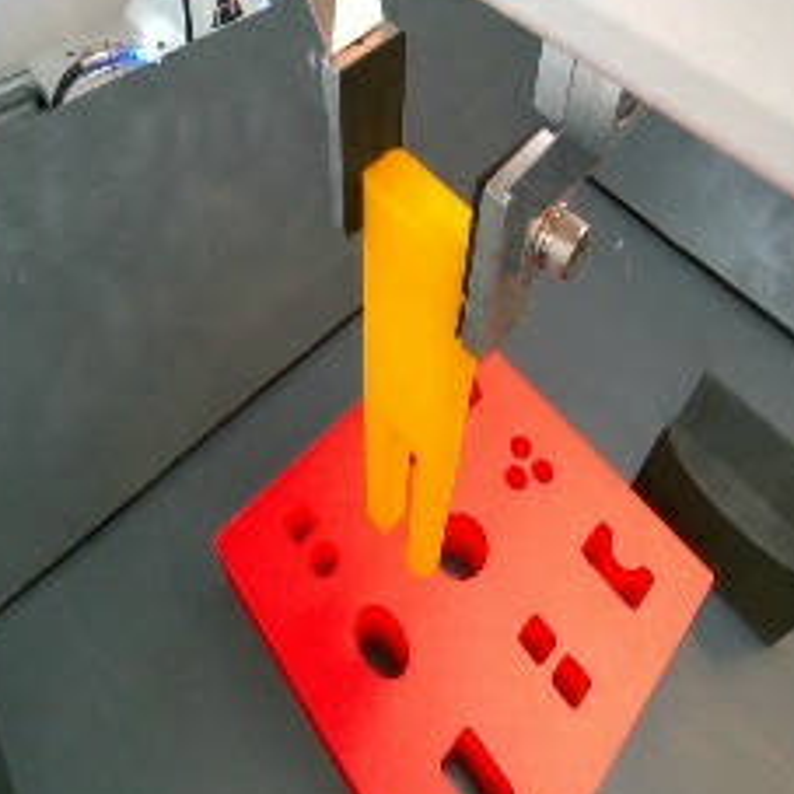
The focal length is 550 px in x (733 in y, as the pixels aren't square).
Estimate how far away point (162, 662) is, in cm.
36.2
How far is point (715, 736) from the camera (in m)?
0.353
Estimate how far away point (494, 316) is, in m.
0.127
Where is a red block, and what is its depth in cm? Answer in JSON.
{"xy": [522, 669], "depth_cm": 32.0}
